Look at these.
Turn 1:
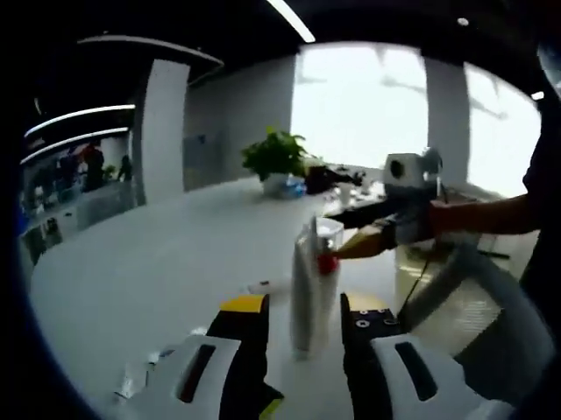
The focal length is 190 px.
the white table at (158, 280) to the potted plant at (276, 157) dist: 30.4 inches.
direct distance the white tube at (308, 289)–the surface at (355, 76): 95.7 inches.
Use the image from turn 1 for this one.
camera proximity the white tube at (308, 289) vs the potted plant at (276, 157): The white tube.
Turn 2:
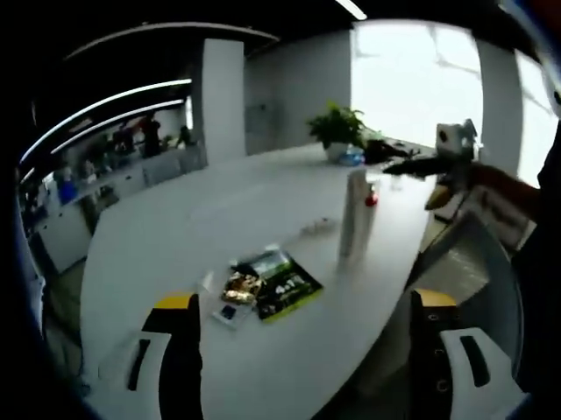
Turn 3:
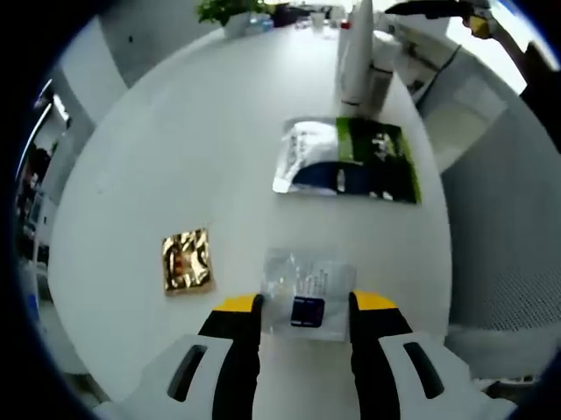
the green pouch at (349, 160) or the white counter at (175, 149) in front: The green pouch.
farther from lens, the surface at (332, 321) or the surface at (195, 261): The surface at (195, 261).
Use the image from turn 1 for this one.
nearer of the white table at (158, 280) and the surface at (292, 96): The white table at (158, 280).
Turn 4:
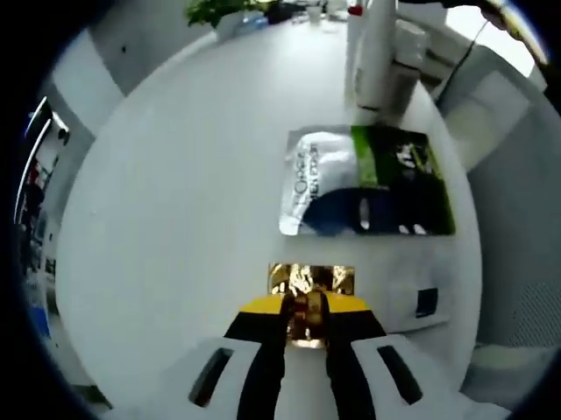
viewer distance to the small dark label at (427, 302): 4.3 inches.
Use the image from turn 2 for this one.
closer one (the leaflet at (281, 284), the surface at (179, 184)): The leaflet at (281, 284).
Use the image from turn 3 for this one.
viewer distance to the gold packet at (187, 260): 6.1 inches.
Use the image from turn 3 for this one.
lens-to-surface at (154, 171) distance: 8.0 inches.
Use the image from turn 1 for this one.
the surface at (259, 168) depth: 36.1 inches.
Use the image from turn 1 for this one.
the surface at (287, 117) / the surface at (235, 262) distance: 85.6 inches.
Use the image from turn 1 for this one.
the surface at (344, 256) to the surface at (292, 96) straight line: 94.5 inches.
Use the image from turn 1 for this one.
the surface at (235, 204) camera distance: 32.5 inches.
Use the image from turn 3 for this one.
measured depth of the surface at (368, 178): 7.1 inches.
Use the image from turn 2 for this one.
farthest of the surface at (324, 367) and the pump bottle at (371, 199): The pump bottle at (371, 199).
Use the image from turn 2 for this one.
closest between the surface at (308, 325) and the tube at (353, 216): The surface at (308, 325).
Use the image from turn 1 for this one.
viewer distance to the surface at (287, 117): 83.2 inches.
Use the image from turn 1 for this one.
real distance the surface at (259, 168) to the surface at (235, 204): 9.0 inches.
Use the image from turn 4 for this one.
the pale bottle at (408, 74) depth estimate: 4.2 inches.
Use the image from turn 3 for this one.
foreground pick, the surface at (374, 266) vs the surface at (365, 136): The surface at (374, 266).
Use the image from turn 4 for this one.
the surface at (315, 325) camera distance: 4.2 inches.
